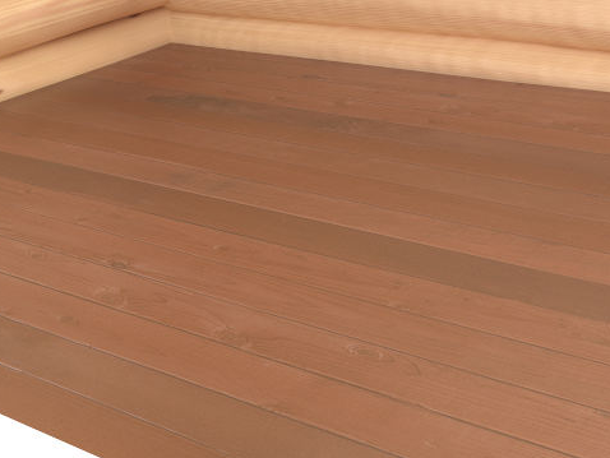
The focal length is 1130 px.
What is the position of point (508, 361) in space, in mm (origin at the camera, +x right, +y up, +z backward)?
(524, -342, -2890)

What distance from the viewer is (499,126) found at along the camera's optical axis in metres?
4.56

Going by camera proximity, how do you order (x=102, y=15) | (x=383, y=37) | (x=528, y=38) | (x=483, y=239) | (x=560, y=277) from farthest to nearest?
(x=102, y=15), (x=383, y=37), (x=528, y=38), (x=483, y=239), (x=560, y=277)

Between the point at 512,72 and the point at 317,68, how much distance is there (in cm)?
107

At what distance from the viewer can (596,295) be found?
3.16 meters

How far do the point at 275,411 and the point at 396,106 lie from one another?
7.91 ft

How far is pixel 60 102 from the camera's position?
5609mm

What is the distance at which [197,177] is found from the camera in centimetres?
441

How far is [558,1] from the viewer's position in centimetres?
490

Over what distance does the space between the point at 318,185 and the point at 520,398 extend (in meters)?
1.64

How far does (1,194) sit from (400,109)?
1691mm

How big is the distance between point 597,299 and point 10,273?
189cm

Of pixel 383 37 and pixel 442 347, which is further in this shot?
pixel 383 37

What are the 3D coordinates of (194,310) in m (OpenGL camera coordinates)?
(-0.32, -0.24, -3.37)

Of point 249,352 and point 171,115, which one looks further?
point 171,115

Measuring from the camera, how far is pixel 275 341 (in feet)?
10.3

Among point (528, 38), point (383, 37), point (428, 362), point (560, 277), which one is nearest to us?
point (428, 362)

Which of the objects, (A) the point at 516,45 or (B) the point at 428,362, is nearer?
(B) the point at 428,362

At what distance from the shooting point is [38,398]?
9.90 feet

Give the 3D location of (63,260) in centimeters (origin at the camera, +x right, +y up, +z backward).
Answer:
(-80, -10, -383)

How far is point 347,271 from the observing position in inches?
138

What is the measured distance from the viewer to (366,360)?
2986 mm

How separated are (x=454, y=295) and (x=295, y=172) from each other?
4.09ft
